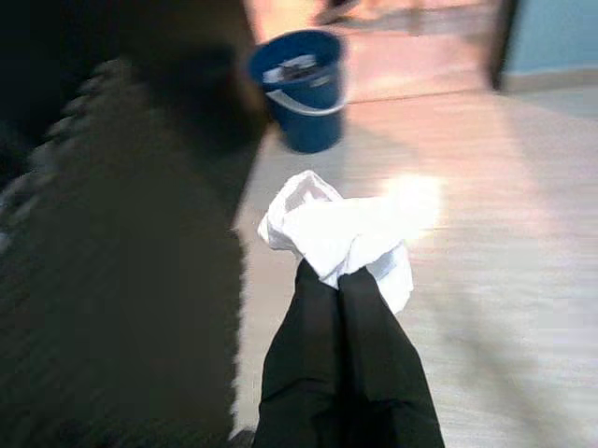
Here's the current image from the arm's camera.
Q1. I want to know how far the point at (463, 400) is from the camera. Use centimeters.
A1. The point at (463, 400) sits about 71.2 cm away.

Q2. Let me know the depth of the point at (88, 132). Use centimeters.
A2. Close to 51.9 cm.

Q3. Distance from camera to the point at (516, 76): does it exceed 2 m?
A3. no

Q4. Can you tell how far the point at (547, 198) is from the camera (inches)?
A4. The depth is 36.8 in.

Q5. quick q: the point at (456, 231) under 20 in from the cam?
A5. no

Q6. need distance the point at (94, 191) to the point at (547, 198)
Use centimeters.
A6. I get 98.0 cm.

